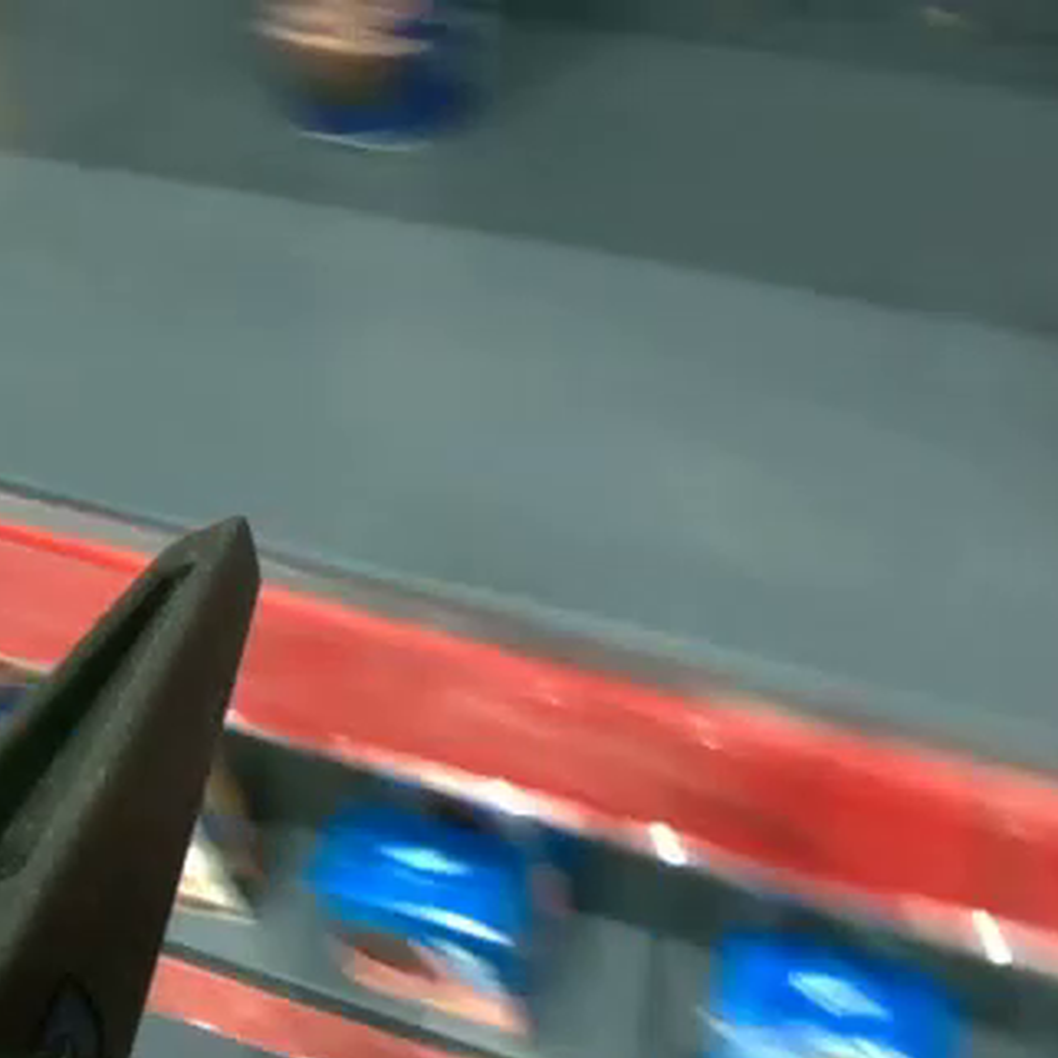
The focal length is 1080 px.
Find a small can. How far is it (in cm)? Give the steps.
Location: (382, 60)
Endpoints: (284, 73), (484, 73)
Apparent span = 484 - 284 = 200 px
True span ≈ 7.3 cm
Distance from the camera = focal length * true span / apparent span = 1080 * 7.3 / 200 = 39.4 cm
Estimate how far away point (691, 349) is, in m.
0.321
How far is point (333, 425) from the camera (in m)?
0.303
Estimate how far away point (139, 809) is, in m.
0.090
